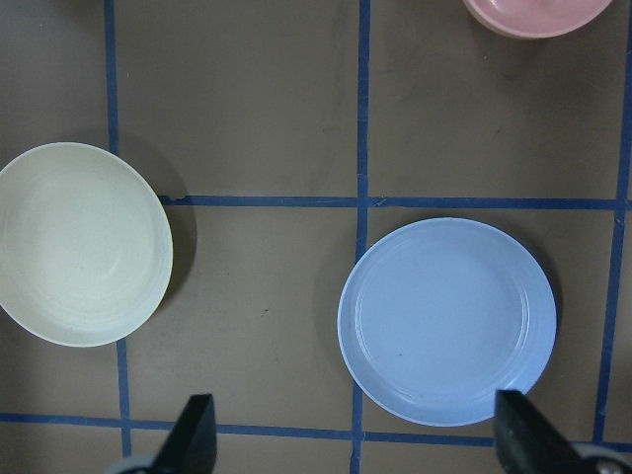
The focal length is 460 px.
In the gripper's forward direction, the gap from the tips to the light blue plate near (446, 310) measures 283mm.
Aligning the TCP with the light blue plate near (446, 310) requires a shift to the right.
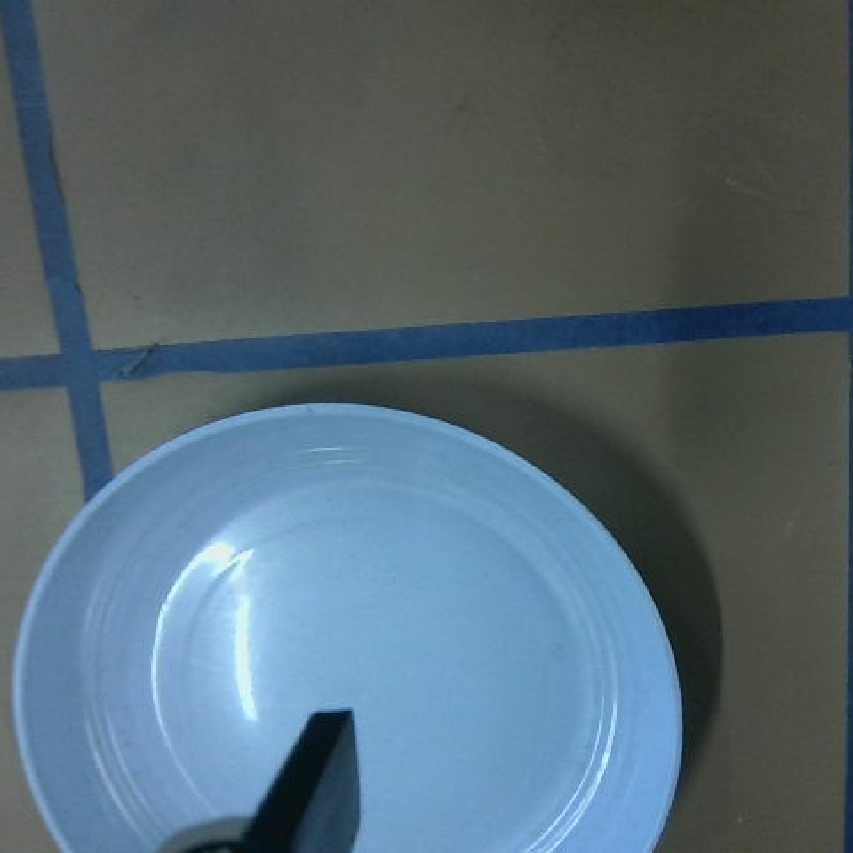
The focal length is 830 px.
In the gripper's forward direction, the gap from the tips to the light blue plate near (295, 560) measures 96mm.
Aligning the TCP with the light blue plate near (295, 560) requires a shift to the left.
